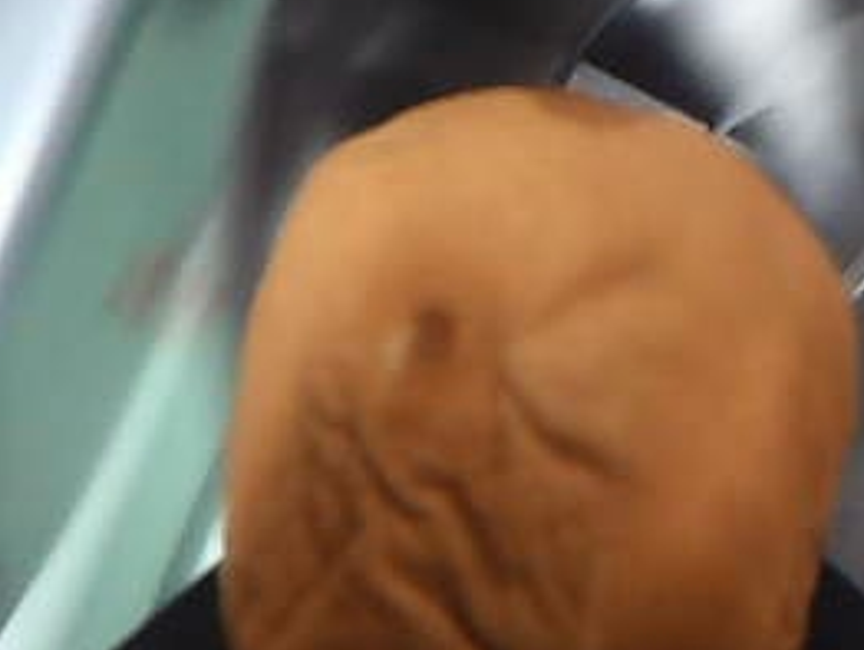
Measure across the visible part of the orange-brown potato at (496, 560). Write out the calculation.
Physical size ≈ 3.9 cm
Edge pixels: (229, 553), (819, 570)
Size in the image = √((819 − 229)² + (570 − 553)²) = 590 px
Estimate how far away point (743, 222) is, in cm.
10.2
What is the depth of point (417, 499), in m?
0.091
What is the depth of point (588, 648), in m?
0.087
